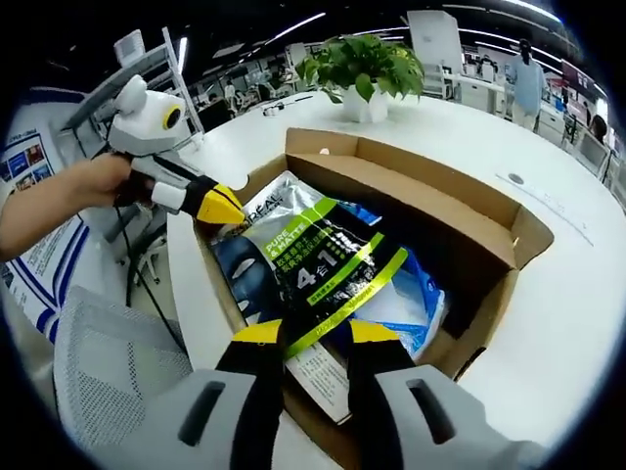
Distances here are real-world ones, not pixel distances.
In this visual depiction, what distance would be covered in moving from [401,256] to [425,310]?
0.046 meters

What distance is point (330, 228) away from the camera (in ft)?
0.534

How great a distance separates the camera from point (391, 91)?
442 mm

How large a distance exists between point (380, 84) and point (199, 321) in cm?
60.5

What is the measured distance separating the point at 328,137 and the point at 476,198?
0.243m

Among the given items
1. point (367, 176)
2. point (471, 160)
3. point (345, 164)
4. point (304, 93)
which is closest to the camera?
point (367, 176)

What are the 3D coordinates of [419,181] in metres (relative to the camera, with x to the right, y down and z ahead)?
(0.154, -0.073, 0.269)

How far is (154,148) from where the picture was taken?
0.148 m

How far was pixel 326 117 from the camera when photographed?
673 mm

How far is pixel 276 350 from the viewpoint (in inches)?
2.99

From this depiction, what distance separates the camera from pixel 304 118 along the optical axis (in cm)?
72.4

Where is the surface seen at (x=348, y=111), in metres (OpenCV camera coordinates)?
(0.110, -0.380, 0.567)

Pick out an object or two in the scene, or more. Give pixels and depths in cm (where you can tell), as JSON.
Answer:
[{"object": "round white table", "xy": [567, 293]}, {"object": "open cardboard shoe box", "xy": [429, 186]}, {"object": "paper leaflet", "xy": [318, 377], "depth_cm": 10.2}, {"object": "blue wipes pack", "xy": [411, 299], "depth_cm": 13.2}, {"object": "potted plant", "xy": [365, 69], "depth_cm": 40.1}, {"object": "grey mesh chair", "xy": [108, 362]}]

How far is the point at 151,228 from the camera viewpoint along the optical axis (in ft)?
5.429

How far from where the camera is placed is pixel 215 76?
4.258 metres

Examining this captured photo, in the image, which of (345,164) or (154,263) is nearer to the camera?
(345,164)

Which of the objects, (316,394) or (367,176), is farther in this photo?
(367,176)

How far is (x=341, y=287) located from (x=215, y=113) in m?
2.768
